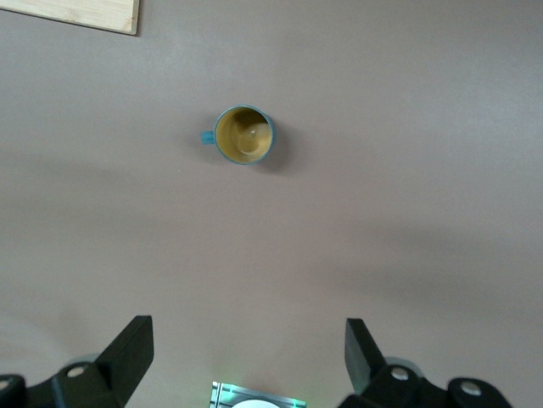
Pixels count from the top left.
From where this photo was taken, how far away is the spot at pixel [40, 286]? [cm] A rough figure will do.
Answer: Roughly 65 cm from the viewpoint.
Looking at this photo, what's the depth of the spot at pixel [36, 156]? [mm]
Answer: 591 mm or so.
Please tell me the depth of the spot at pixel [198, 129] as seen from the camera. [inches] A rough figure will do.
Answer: It's about 22 in away.
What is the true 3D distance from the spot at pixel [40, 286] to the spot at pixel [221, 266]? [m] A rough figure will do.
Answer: It's about 0.38 m.
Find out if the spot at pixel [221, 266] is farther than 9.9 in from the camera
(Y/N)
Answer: Y.
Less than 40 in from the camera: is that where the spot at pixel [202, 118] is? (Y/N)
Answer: Y.
